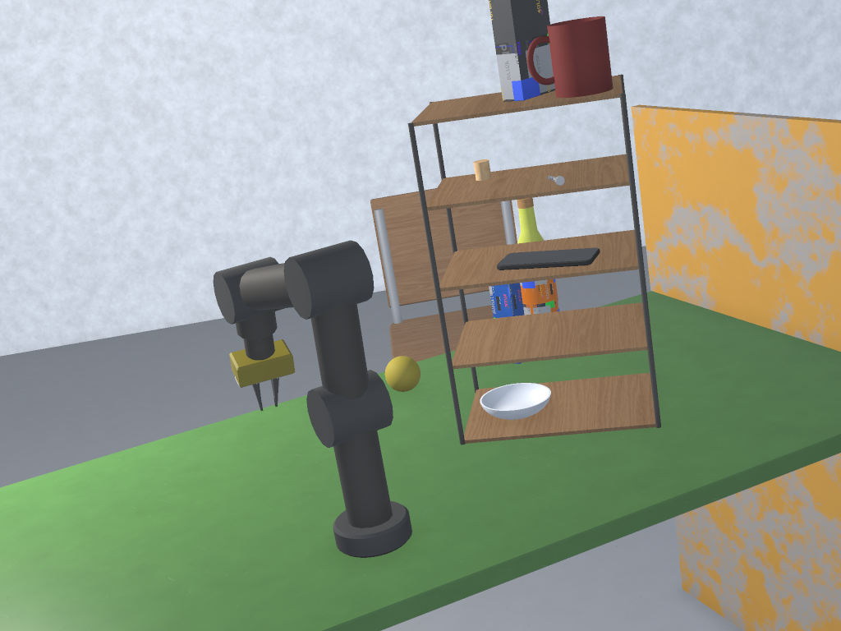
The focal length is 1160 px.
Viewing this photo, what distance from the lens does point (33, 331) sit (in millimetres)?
5643

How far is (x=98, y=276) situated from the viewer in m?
5.584

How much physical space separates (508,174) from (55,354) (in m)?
4.110

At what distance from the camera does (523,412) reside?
189.8cm

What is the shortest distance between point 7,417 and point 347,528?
3.544 m

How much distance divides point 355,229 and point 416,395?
3.521m

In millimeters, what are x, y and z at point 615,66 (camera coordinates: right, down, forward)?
(919, -1170, 5443)

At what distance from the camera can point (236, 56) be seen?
17.483ft

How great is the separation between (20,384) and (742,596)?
366.0 cm

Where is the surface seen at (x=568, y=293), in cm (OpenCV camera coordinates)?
(66.0, -9.7, 514.2)

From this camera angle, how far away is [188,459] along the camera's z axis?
2012mm

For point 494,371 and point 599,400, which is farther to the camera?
point 494,371

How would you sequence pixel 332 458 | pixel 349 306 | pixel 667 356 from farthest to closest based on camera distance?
1. pixel 667 356
2. pixel 332 458
3. pixel 349 306

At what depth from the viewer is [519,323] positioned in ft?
6.560

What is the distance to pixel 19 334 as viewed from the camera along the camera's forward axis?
18.517 feet

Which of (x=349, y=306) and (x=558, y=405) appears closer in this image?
(x=349, y=306)

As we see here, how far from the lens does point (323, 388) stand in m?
1.536
